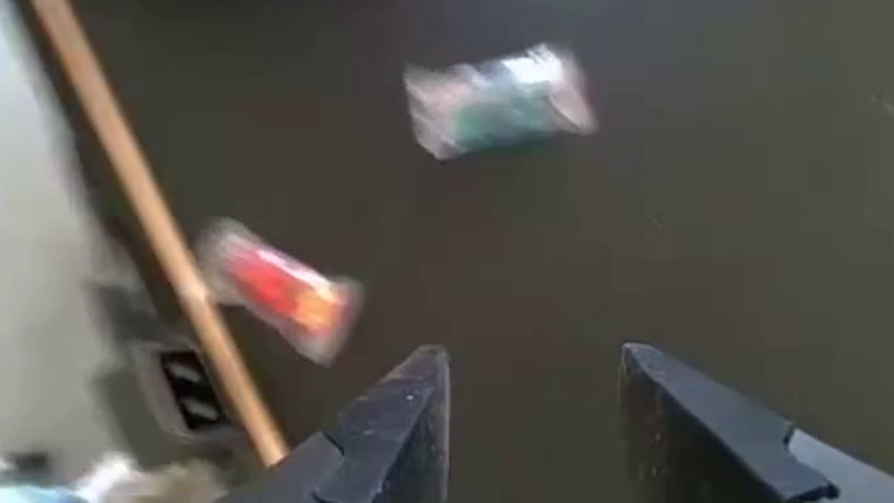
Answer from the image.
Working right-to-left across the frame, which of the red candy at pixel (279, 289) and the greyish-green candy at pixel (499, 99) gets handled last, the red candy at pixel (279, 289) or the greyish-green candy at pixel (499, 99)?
the red candy
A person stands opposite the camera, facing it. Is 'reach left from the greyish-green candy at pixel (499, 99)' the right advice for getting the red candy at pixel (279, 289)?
no
